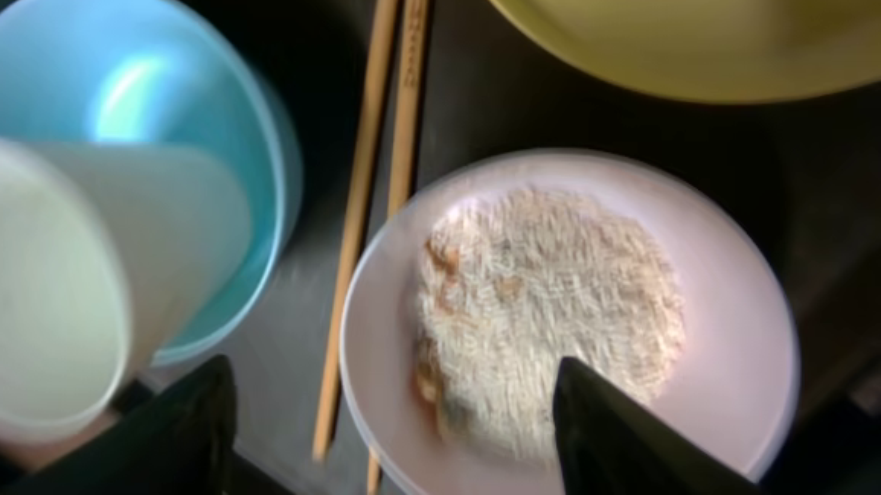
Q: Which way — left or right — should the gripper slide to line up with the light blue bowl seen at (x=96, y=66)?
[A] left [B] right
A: A
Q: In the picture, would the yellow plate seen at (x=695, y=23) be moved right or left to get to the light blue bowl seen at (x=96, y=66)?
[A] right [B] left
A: B
